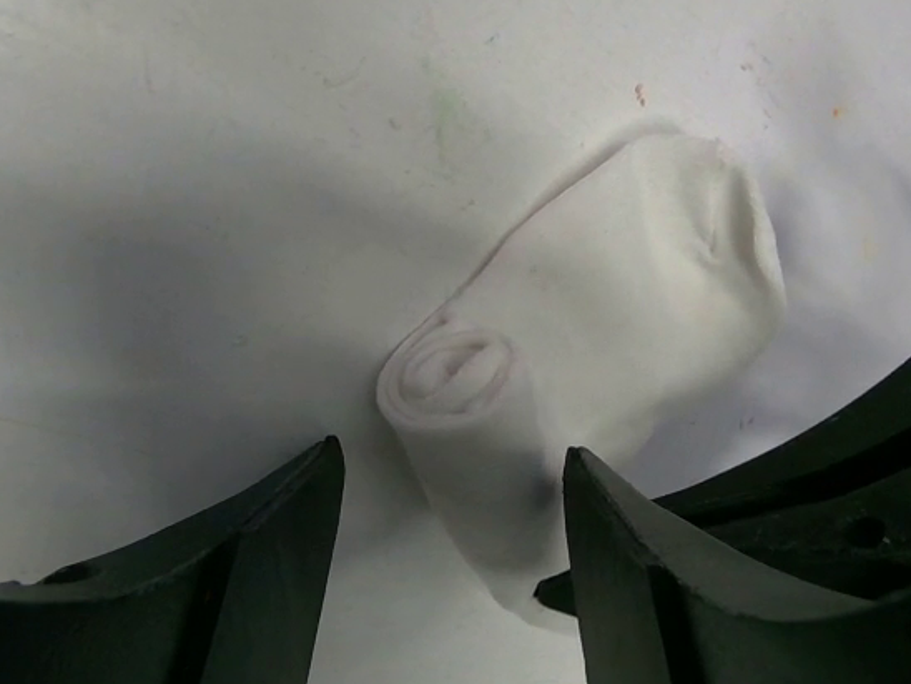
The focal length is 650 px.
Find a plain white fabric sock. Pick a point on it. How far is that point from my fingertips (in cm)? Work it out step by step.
Where the fingertips would meet: pixel (450, 458), depth ≈ 14.9 cm
Plain white fabric sock: pixel (635, 292), depth ≈ 17.7 cm
Ahead = object depth − fingertip depth = 17.7 − 14.9 = 2.8 cm
Right of the fingertips ≈ 4.9 cm
Down from the fingertips ≈ -4.2 cm
Straight-line distance = √(ahead² + right² + down²) = √(2.8² + 4.9² + (-4.2)²) = 7.0 cm
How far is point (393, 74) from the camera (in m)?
0.14
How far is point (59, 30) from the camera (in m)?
0.10
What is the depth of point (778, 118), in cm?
21.8
